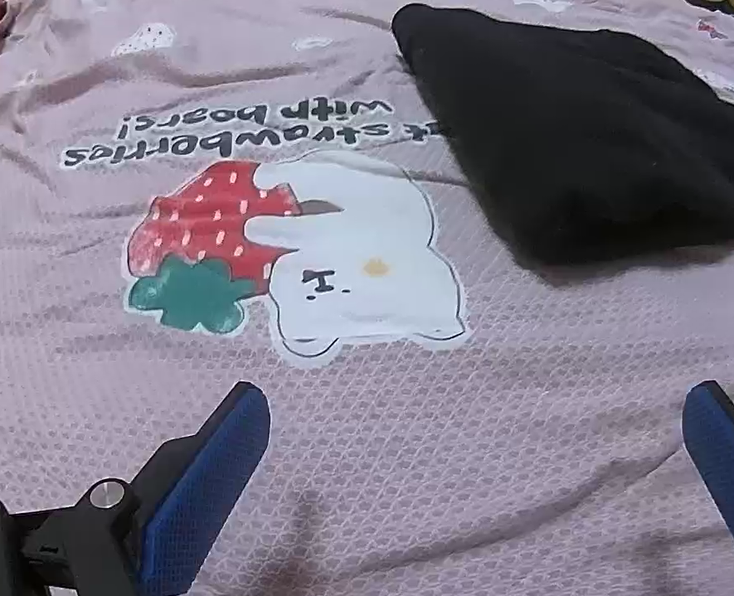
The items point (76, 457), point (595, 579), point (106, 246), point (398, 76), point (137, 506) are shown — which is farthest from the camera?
point (398, 76)

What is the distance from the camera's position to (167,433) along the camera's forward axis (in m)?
0.160

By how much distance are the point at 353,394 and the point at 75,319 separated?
5.02 inches

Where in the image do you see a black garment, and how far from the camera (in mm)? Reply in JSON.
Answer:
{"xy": [590, 137], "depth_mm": 201}

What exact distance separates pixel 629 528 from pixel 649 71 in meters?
0.305

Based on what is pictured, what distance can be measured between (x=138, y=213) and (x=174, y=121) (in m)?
0.089

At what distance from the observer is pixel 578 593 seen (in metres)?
0.126

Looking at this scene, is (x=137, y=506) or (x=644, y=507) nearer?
(x=137, y=506)

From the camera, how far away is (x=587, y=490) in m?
0.145

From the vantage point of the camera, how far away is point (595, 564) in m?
0.131

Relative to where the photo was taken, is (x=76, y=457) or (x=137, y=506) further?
(x=76, y=457)

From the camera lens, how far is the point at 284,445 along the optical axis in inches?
6.29

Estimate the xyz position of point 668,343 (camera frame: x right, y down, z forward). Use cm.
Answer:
(12.2, 2.1, 18.3)

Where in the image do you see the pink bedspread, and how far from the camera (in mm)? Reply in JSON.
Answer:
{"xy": [391, 427], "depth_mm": 165}

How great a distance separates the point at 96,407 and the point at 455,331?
5.50 inches

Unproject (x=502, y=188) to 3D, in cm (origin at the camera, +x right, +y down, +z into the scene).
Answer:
(6.3, -5.2, 23.2)

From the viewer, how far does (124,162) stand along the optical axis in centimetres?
27.5

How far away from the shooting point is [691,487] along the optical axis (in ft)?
0.463

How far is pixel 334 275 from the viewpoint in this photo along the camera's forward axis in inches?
8.58
